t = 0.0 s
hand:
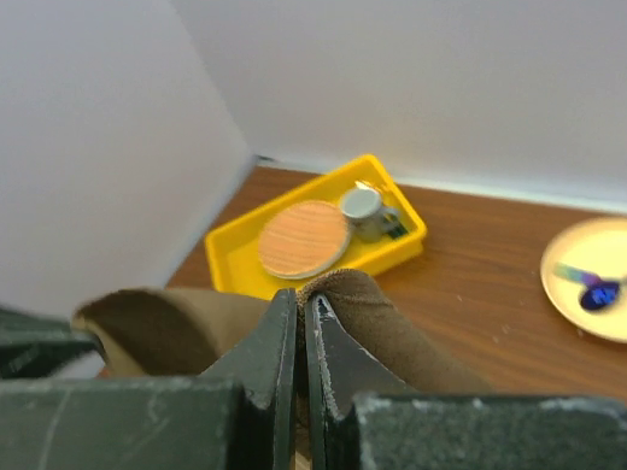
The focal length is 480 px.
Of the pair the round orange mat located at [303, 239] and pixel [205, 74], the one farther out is pixel [205, 74].
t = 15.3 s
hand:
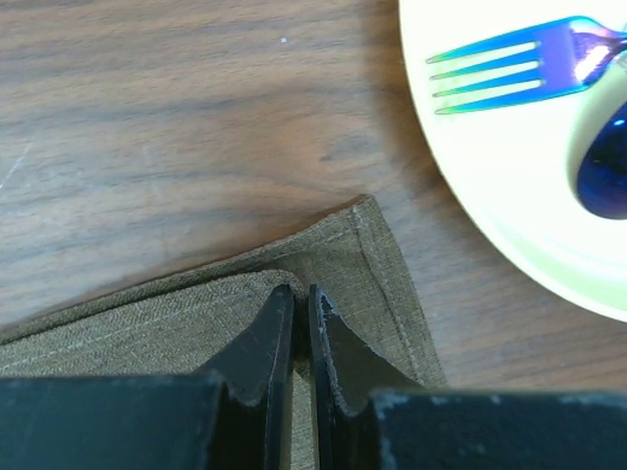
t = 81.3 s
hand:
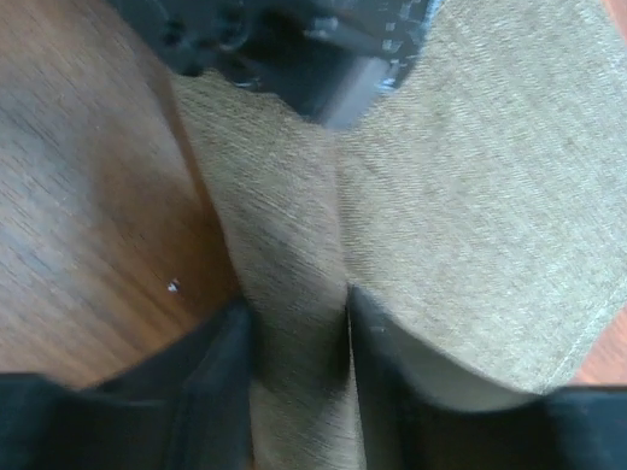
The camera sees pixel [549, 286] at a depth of 20 centimetres.
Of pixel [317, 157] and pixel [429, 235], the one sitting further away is pixel [429, 235].
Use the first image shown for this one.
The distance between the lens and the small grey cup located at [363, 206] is 82 centimetres.
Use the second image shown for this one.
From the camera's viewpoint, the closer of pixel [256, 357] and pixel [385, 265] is pixel [256, 357].
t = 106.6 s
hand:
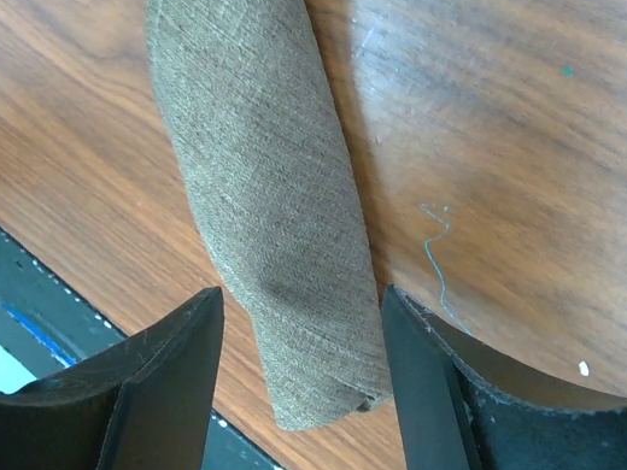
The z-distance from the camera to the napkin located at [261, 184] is 15 centimetres.
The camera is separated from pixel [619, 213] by 14 centimetres.
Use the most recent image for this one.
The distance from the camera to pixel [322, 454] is 24 centimetres.
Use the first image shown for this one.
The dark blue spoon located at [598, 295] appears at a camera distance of 65 centimetres.
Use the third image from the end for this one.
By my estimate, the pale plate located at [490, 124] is 15 centimetres from the camera.
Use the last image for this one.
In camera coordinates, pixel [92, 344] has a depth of 30 centimetres.
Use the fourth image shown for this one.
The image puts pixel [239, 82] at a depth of 14 centimetres.
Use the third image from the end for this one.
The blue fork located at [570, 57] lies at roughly 15 centimetres from the camera.
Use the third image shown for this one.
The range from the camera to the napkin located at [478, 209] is 17 centimetres.
